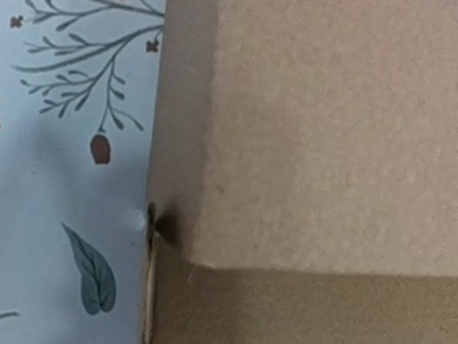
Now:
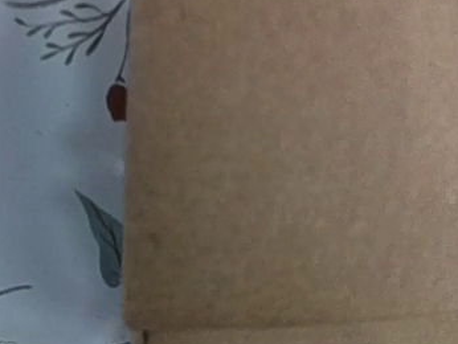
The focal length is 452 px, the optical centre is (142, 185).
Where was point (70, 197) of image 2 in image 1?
[58, 230]
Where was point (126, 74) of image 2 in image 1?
[106, 126]
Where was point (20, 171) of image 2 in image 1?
[16, 205]
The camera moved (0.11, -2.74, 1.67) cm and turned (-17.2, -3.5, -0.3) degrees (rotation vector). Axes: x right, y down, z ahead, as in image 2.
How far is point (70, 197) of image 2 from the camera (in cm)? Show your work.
Same point in image 1: (58, 230)
Lens distortion: small
Without the rotation = (58, 230) rotated by (17.2, 3.5, 0.3) degrees = (86, 93)
Parallax in y = 93 - 197 = -104 px
Pixels from centre = 93 - 185 = -92 px
Depth = (focal length * move down - pixels from centre * move ahead) / parallax = (452 * (-2.74) - (-92) * 1.67) / (-104) = (-1238.48 - (-153.64)) / (-104) = -1084.84 / (-104) = 10.4 cm
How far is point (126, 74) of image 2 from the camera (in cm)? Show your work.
Same point in image 1: (106, 126)
Lens distortion: small
Without the rotation = (106, 126) rotated by (17.2, 3.5, 0.3) degrees = (133, -22)
Parallax in y = -22 - 74 = -96 px
Pixels from centre = -22 - 185 = -207 px
Depth = (focal length * move down - pixels from centre * move ahead) / parallax = (452 * (-2.74) - (-207) * 1.67) / (-96) = (-1238.48 - (-345.69)) / (-96) = -892.79 / (-96) = 9.3 cm
